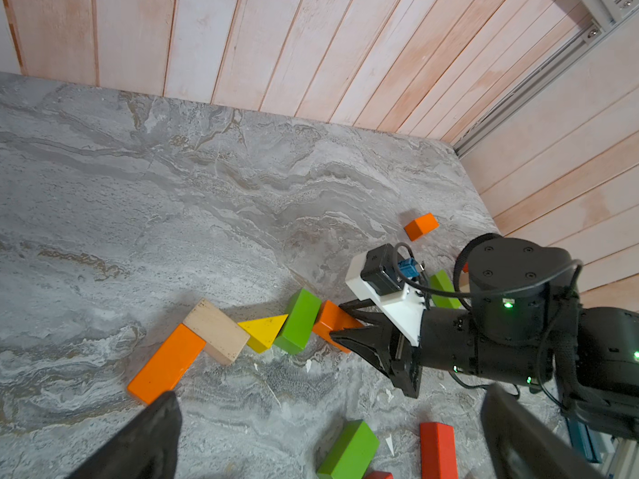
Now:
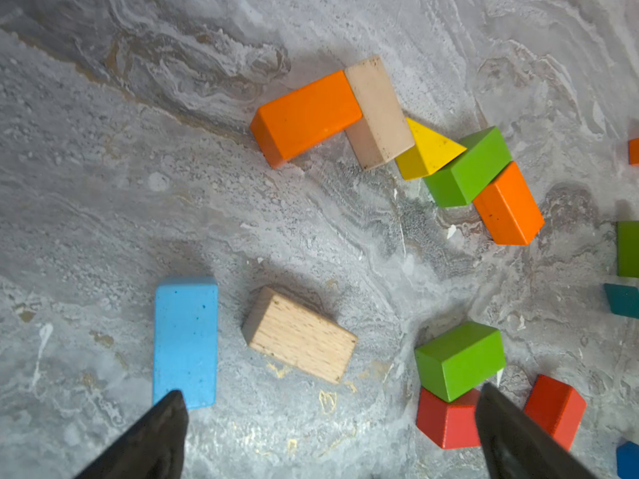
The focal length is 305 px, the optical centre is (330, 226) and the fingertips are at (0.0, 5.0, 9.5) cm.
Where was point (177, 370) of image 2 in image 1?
out of view
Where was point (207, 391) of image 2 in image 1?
out of view
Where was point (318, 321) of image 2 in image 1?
out of view
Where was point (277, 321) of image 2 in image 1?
out of view
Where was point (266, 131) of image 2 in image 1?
[137, 396]
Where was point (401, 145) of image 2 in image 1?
[240, 343]
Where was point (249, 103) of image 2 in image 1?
[121, 375]
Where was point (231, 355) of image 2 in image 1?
out of view
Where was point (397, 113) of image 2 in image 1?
[230, 324]
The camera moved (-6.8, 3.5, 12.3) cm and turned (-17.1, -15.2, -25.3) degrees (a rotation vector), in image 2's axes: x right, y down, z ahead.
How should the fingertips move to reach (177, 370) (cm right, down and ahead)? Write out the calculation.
In image 1: out of view, so can't triangulate
Depth by eye ≈ 14.5 cm
Right of the camera ≈ -7.3 cm
Down from the camera ≈ 6.4 cm
From the fingertips = (right, down, depth) − fingertips = (-7.3, 6.4, 14.5) − (0.0, 5.0, 9.5) = (-7.3, 1.4, 5.0) cm
Would the fingertips close on that exact spot? no
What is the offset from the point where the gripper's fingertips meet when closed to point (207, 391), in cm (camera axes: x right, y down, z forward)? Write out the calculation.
In image 1: out of view, so can't triangulate
Depth by eye ≈ 15.0 cm
Right of the camera ≈ -6.1 cm
Down from the camera ≈ 7.6 cm
From the fingertips = (right, down, depth) − fingertips = (-6.1, 7.6, 15.0) − (0.0, 5.0, 9.5) = (-6.1, 2.6, 5.5) cm
Would the fingertips close on that exact spot? no
